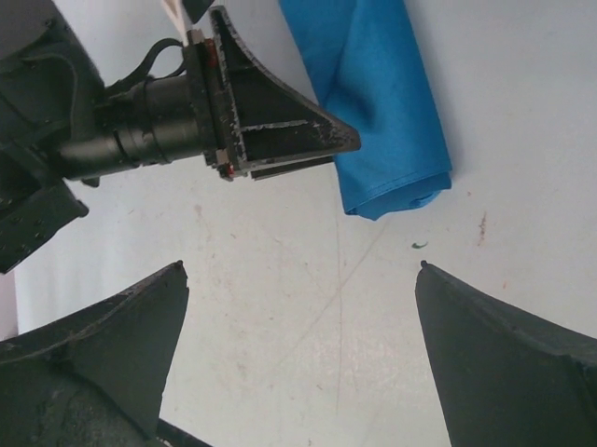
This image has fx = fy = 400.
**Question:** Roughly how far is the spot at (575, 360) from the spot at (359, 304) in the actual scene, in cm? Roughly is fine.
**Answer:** About 27 centimetres.

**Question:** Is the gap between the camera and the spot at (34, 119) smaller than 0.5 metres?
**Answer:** Yes

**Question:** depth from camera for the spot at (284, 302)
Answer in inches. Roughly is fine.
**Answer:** The camera is 15 inches from the spot at (284, 302).

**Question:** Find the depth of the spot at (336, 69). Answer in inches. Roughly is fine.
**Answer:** It's about 12 inches away.

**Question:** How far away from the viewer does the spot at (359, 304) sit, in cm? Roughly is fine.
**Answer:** Looks like 33 centimetres.

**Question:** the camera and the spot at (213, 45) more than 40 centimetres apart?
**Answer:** No

